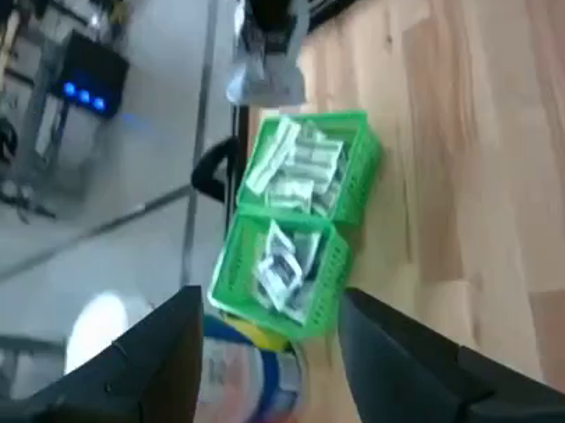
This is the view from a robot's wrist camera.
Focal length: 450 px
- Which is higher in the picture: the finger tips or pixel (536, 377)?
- The finger tips are higher in the picture.
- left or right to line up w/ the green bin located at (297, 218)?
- Right, as far as I can tell.
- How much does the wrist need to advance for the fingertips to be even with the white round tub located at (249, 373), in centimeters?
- Roughly 24 cm.
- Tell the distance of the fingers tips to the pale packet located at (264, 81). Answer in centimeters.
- Close to 13 cm.
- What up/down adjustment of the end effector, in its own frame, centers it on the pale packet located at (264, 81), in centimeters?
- The gripper should go 5 cm up.
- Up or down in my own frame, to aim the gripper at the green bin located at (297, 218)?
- It's down in the gripper's frame.
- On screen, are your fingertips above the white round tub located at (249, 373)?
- Yes.
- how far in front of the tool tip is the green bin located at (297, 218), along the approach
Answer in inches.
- About 13 in.
